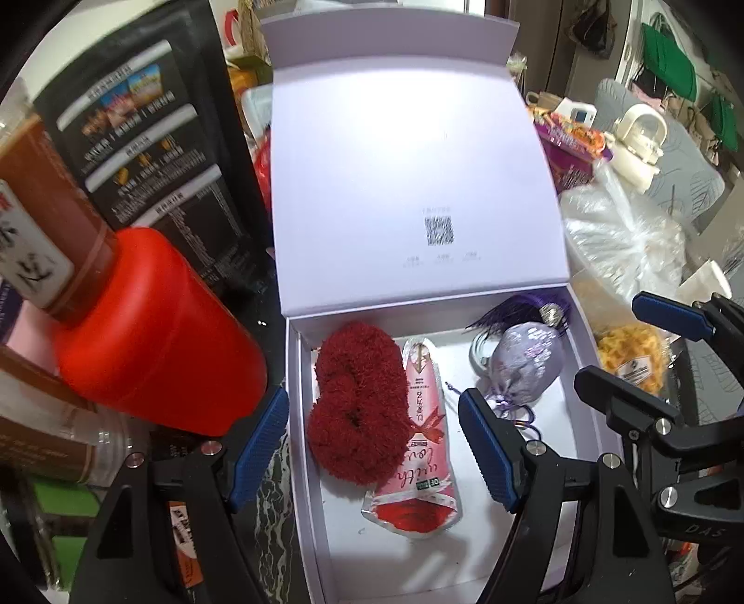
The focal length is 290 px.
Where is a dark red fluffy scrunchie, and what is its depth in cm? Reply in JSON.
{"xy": [358, 409], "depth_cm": 16.1}
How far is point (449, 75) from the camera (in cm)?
17.5
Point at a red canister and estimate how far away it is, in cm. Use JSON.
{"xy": [154, 335], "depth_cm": 9.9}
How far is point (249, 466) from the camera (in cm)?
7.3
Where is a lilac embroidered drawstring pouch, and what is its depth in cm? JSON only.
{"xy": [528, 367], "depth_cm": 16.1}
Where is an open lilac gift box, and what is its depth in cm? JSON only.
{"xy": [305, 465], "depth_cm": 15.8}
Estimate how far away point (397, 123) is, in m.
0.177
